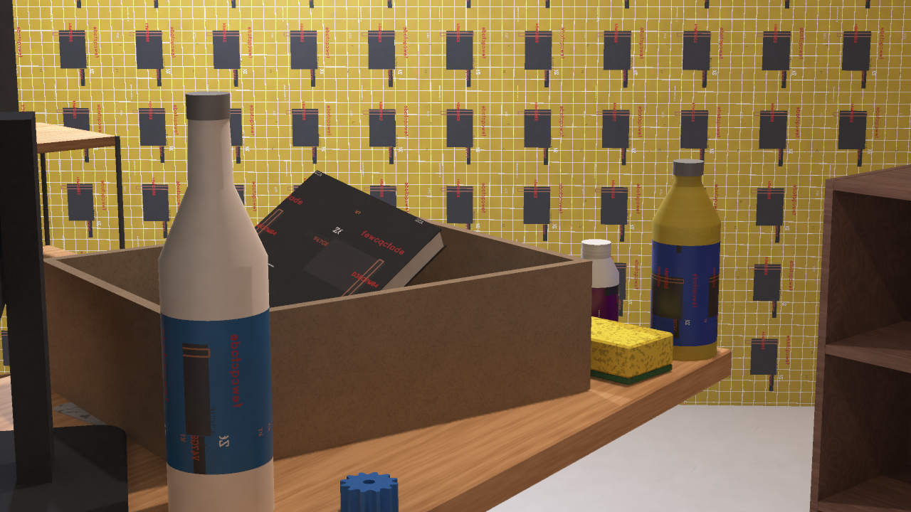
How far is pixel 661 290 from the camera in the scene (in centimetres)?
149.3

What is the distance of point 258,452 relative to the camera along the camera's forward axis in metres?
1.075

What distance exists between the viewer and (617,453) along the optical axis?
12.844 feet

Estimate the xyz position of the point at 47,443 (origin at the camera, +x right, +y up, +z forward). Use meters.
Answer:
(-0.301, -0.138, 1.127)

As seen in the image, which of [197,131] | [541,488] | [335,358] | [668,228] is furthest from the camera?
[541,488]

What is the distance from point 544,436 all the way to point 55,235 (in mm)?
3280

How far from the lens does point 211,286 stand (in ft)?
3.396

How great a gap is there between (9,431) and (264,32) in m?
3.017

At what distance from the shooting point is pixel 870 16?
408.2cm

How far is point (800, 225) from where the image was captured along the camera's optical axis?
420.5cm

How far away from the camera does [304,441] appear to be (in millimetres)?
1225

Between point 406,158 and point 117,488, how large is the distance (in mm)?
3132

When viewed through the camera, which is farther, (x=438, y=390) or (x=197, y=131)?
(x=438, y=390)

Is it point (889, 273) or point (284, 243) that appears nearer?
point (284, 243)

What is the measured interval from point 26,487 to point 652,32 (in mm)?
3207

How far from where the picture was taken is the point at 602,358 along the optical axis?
4.679 ft

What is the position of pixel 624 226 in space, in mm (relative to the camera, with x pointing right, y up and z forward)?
(467, 82, 4229)

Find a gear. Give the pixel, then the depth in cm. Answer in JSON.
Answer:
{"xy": [369, 493], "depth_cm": 108.0}
